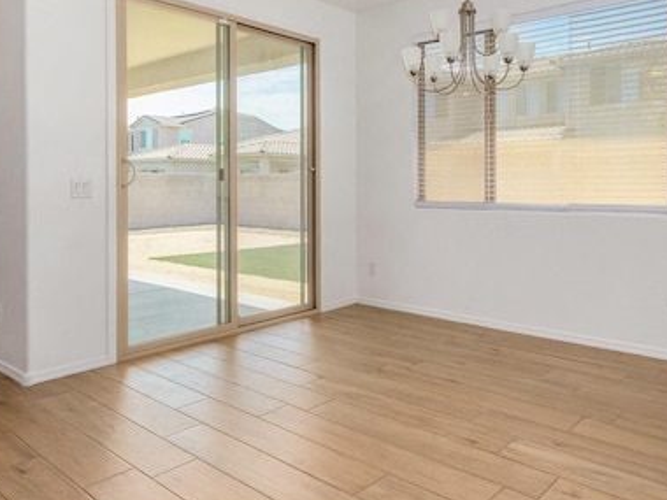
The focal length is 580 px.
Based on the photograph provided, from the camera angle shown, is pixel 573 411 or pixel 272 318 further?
pixel 272 318

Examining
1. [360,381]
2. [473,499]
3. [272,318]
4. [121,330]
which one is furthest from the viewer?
[272,318]

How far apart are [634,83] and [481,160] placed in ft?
4.15

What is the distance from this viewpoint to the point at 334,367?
3.55m

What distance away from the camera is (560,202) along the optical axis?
386 cm

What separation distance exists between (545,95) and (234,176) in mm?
2341

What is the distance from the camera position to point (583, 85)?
12.1 feet

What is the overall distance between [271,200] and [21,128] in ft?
5.77

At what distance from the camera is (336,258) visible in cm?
520

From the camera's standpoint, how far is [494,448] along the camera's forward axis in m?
2.36

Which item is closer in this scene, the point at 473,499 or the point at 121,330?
the point at 473,499

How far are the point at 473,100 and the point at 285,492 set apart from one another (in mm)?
3293

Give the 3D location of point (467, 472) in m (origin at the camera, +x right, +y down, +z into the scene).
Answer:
(0.52, 0.85, 2.17)

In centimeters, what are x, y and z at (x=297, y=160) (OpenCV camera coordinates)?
(-28, -75, 492)

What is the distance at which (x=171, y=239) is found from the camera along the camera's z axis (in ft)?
13.7

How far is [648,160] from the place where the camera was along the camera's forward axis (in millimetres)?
3415

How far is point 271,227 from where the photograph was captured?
4752 mm

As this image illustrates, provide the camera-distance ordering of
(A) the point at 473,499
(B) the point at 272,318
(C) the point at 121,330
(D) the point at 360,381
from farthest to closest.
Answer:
(B) the point at 272,318, (C) the point at 121,330, (D) the point at 360,381, (A) the point at 473,499

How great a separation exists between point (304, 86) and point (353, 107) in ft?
1.73

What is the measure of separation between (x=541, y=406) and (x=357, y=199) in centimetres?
292

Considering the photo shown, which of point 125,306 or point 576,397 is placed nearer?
point 576,397

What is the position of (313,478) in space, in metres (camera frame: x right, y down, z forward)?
(-0.06, 0.85, 2.21)

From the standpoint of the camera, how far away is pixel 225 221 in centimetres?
440
